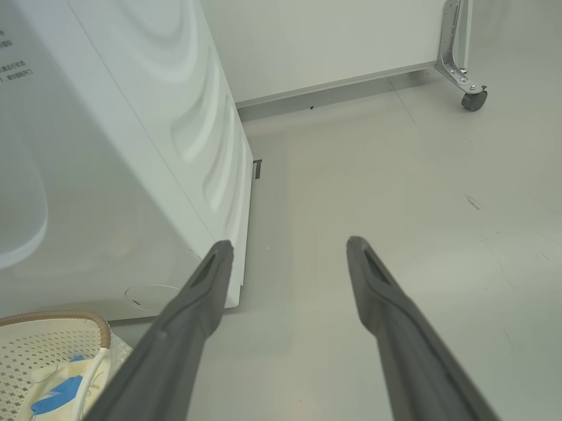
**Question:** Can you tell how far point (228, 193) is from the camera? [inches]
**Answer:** 20.7 inches

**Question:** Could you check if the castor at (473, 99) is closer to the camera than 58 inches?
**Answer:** yes

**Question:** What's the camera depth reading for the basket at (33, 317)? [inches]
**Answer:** 17.1 inches

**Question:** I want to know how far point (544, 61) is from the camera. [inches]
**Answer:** 32.9 inches

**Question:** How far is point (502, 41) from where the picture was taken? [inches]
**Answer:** 38.1 inches

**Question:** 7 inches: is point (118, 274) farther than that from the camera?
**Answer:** yes

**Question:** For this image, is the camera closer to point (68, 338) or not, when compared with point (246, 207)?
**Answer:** yes

